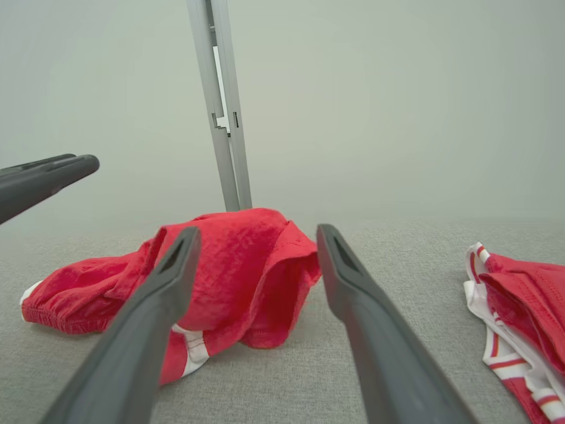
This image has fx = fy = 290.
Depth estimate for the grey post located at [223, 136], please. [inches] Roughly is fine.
Depth: 28 in.

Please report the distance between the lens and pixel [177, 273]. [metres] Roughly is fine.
Roughly 0.08 m.

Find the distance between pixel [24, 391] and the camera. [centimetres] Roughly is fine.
I'd say 21 cm.

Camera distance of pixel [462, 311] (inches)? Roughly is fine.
About 11 in.

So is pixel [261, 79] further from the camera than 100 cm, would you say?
No

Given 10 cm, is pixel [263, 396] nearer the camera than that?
No

